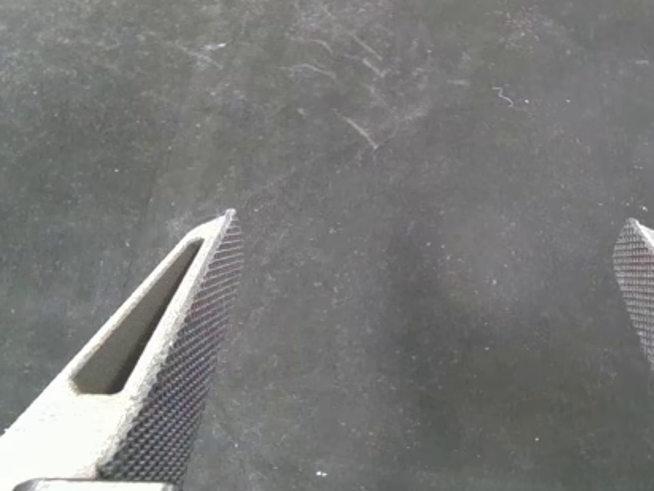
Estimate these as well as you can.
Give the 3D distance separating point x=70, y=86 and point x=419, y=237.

17.8 cm

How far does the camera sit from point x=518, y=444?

17.6 cm

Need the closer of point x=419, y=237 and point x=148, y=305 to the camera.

point x=148, y=305

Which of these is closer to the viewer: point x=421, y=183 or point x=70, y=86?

point x=421, y=183

